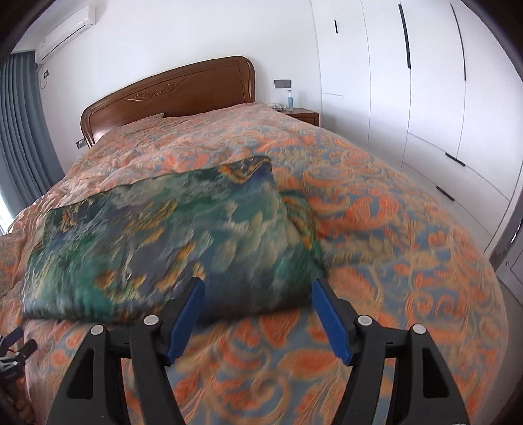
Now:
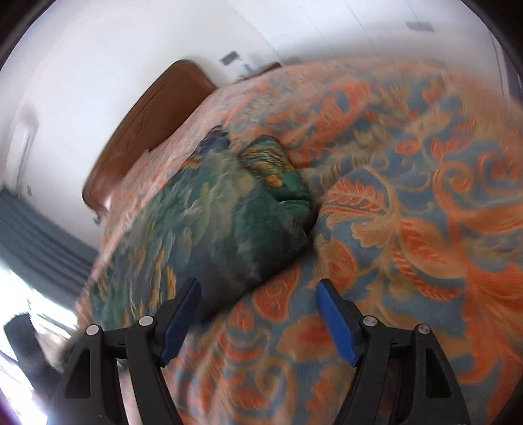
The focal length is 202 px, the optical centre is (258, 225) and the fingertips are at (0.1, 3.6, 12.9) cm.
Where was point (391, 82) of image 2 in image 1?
[413, 217]
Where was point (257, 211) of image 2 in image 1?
[298, 263]
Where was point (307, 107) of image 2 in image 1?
[345, 192]
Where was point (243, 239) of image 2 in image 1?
[280, 277]
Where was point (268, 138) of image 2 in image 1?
[302, 196]
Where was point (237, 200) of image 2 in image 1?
[286, 246]
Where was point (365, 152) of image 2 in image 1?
[371, 255]
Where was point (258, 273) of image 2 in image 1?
[275, 305]
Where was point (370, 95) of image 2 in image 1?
[395, 217]
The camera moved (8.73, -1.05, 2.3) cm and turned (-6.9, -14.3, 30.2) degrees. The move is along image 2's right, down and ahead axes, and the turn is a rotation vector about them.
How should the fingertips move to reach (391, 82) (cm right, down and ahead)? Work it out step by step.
Match in image 1: (413, 217)
Lens distortion: significant, but it mostly cancels in the depth
Without the rotation = (413, 217) rotated by (6.9, 14.3, -30.2) degrees = (478, 70)
Disparity in x = 478 - 391 = 87 px
Pixels from centre = 478 - 258 = 220 px
Depth = (focal length * move right - pixels from centre * move ahead) / disparity = (202 * 8.73 - 220 * 2.3) / 87 = (1763.46 - 506) / 87 = 1257.46 / 87 = 14.5 cm
Right of the camera: about 14.8 cm
Down from the camera: about -15.9 cm
Offset = (right, down, depth) - fingertips = (14.8, -15.9, 14.5) - (0.1, 3.6, 12.9) = (14.7, -19.5, 1.6) cm
If I closed now, would that point be between the fingertips? no
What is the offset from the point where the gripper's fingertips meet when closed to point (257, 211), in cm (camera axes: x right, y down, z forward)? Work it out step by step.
Match in image 1: (298, 263)
Lens distortion: small
Without the rotation = (298, 263) rotated by (6.9, 14.3, -30.2) degrees = (360, 201)
Disparity in x = 360 - 257 = 103 px
Pixels from centre = 360 - 258 = 102 px
Depth = (focal length * move right - pixels from centre * move ahead) / disparity = (202 * 8.73 - 102 * 2.3) / 103 = (1763.46 - 234.6) / 103 = 1528.86 / 103 = 14.8 cm
Right of the camera = (x - centre x) * depth / focal length = (257 - 258) * 14.8 / 202 = -0.1 cm
Down from the camera = (y - centre y) * depth / focal length = (211 - 225) * 14.8 / 202 = -1.0 cm
Offset = (right, down, depth) - fingertips = (-0.1, -1.0, 14.8) - (0.1, 3.6, 12.9) = (-0.2, -4.6, 1.9) cm
If I closed now, would that point be between the fingertips? no
